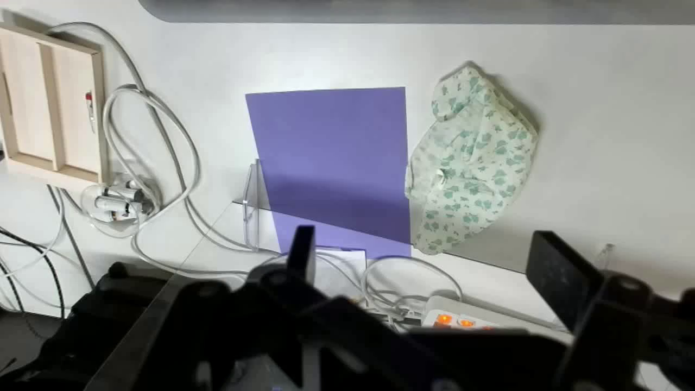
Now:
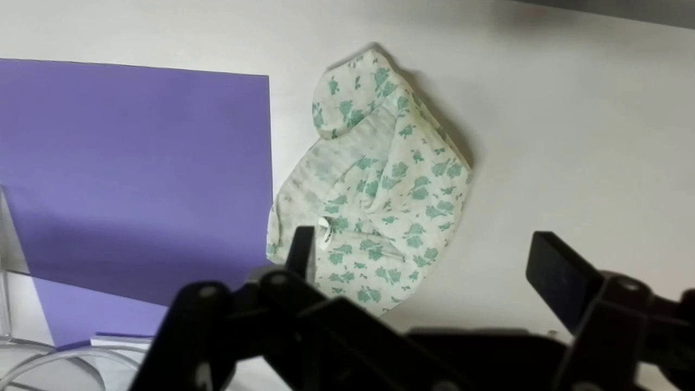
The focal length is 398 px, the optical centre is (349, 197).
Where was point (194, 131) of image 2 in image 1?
[362, 122]
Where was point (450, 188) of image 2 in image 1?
[521, 146]
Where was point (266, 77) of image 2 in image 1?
[403, 88]
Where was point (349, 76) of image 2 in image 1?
[453, 83]
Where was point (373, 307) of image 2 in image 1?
[473, 227]
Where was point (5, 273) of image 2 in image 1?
[258, 210]
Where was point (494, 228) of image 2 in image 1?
[558, 171]
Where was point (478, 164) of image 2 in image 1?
[542, 128]
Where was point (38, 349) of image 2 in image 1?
[272, 254]
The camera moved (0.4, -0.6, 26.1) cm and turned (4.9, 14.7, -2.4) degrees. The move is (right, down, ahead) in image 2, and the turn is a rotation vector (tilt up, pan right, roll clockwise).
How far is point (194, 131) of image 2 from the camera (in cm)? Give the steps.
Same point in image 1: (362, 122)
Lens distortion: small
Corrected for the turn = (362, 122) rotated by (-4.9, -14.7, 2.4) degrees = (261, 154)
Parallax in x = 261 - 194 = 67 px
Pixels from centre = 261 - 349 = -88 px
Depth = (focal length × move right - pixels from centre × move ahead) / parallax = (398 × 0.4 - (-88) × 26.1) / 67 = (159.2 - (-2296.8)) / 67 = 2456 / 67 = 36.7 cm
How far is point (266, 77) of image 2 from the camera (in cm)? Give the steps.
Same point in image 1: (403, 88)
Lens distortion: small
Corrected for the turn = (403, 88) rotated by (-4.9, -14.7, 2.4) degrees = (304, 124)
Parallax in y = 124 - 77 = 47 px
Pixels from centre = 124 - 197 = -73 px
Depth = (focal length × move down - pixels from centre × move ahead) / parallax = (398 × (-0.6) - (-73) × 26.1) / 47 = (-238.8 - (-1905.3)) / 47 = 1666.5 / 47 = 35.5 cm
